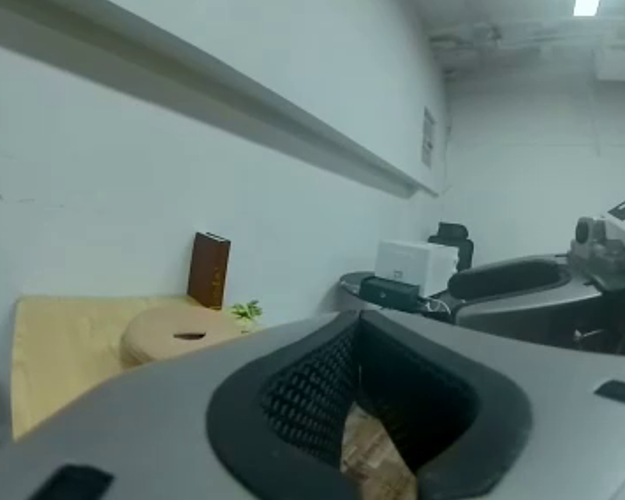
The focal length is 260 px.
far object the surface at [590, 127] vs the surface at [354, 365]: surface at [590, 127]
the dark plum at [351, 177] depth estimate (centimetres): Not visible
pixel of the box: [180, 333]
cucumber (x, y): No cucumber in this image
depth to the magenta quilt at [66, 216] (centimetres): No magenta quilt visible
